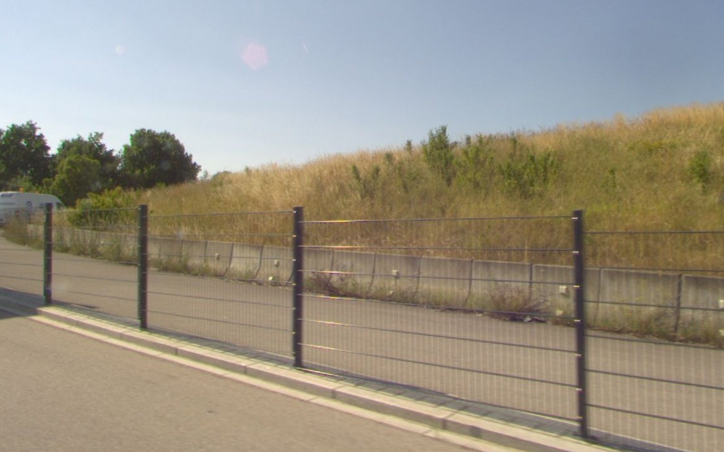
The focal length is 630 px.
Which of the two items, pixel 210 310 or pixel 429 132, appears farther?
pixel 429 132

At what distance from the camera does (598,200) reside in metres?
14.9

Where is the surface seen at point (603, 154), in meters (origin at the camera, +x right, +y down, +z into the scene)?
(6.33, -1.80, 16.25)

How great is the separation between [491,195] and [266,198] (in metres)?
7.58

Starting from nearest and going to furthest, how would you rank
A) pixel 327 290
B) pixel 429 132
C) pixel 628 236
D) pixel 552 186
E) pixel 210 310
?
pixel 210 310 < pixel 327 290 < pixel 628 236 < pixel 552 186 < pixel 429 132

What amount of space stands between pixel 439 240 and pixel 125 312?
842 cm

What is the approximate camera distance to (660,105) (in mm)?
22095

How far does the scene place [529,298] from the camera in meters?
9.04

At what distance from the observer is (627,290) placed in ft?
26.9

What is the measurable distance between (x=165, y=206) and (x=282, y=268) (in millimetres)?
15922

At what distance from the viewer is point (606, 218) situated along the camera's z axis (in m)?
13.4

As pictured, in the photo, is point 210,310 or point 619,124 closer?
point 210,310

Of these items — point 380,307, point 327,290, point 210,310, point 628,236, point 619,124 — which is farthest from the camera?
point 619,124

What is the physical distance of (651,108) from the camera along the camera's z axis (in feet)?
73.3

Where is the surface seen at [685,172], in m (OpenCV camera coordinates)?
(7.67, -1.22, 14.67)

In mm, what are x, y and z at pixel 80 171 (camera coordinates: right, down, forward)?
(-32412, -6044, 72752)

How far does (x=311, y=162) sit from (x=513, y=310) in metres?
19.1

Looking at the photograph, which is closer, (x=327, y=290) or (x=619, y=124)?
(x=327, y=290)

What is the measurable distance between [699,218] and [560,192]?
4022 mm

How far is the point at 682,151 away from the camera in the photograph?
1645 centimetres

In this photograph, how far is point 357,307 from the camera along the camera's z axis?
9786 mm

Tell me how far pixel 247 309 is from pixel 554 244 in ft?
22.1

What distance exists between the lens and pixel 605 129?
21.5 metres
